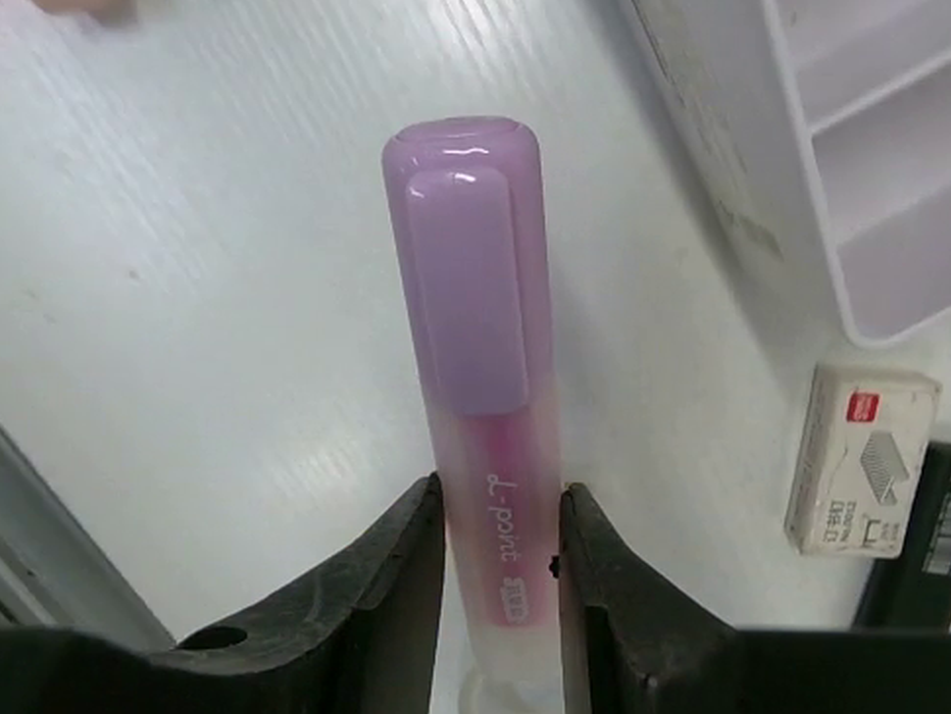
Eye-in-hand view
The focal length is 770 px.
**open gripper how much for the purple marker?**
21 millimetres

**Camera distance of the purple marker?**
106 millimetres

